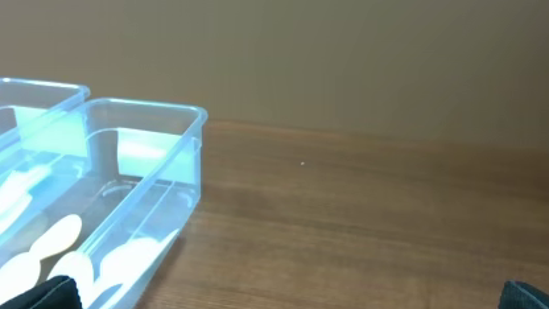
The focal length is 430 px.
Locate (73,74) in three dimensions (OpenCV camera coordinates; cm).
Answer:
(-31.2, -12.4, 67.0)

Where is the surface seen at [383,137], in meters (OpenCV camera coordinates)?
(0.160, -0.024, 0.622)

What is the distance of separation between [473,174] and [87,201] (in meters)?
0.452

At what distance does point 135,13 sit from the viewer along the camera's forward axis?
1.980 ft

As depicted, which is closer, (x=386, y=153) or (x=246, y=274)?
(x=246, y=274)

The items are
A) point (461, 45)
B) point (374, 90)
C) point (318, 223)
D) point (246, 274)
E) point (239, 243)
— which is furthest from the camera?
point (374, 90)

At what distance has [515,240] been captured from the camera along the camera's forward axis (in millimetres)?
417

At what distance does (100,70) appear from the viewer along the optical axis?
2.156 ft

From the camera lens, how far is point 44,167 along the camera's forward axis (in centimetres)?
41.4

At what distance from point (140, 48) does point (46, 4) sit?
0.148 meters

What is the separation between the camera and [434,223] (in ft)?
1.447

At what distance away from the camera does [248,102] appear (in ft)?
2.094

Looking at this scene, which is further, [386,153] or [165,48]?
[165,48]

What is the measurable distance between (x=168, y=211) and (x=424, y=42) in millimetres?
384

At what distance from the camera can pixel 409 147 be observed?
1.961 ft

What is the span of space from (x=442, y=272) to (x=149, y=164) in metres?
0.316

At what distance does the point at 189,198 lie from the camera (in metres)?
0.455

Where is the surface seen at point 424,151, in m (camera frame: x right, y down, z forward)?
(0.208, -0.005, 0.586)

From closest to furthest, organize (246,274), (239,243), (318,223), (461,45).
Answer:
(246,274)
(239,243)
(318,223)
(461,45)

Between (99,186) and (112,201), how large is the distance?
0.118 ft

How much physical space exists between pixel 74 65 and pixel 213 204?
0.365m

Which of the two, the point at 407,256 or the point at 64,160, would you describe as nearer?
the point at 407,256

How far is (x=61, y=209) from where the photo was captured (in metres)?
0.445
